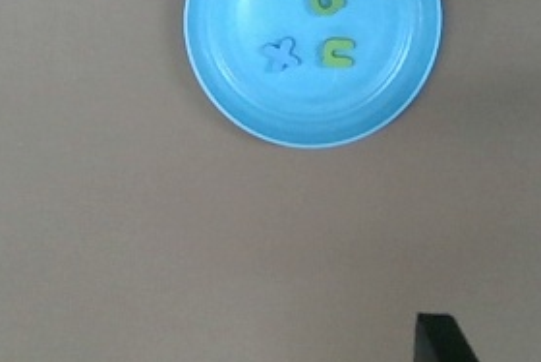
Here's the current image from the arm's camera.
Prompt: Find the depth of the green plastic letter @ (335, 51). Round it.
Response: 61 cm

